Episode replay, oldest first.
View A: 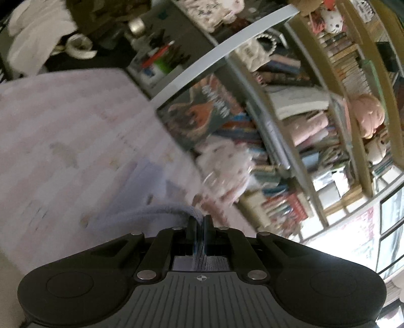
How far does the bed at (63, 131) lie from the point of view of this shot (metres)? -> approximately 0.254 m
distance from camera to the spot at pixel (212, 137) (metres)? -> approximately 0.649 m
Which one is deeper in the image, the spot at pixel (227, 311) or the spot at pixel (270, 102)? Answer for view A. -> the spot at pixel (270, 102)
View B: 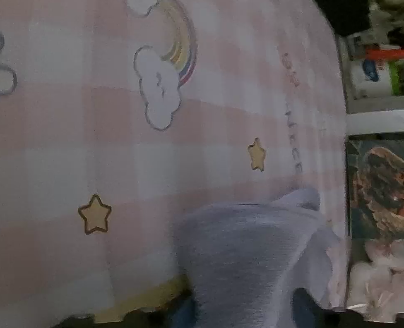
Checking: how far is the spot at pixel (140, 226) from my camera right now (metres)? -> approximately 0.141 m
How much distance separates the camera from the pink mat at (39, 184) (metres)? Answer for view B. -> approximately 0.106 m
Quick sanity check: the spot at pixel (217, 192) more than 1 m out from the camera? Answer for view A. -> no
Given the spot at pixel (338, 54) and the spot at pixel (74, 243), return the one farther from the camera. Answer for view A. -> the spot at pixel (338, 54)
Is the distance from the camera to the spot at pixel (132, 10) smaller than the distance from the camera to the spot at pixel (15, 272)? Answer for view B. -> no
